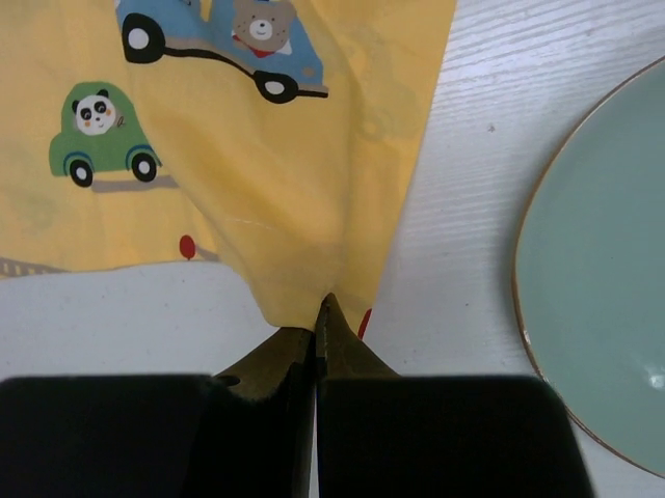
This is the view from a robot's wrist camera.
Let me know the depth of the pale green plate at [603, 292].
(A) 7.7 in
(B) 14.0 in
(A)
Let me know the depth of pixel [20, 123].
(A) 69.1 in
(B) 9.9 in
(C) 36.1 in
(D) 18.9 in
(B)
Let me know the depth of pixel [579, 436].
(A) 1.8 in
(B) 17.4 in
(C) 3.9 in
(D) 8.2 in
(D)
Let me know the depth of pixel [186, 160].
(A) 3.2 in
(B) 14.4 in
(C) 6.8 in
(C)
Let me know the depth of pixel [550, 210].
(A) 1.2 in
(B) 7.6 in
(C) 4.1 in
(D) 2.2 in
(B)
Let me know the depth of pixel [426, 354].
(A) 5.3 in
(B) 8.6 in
(B)
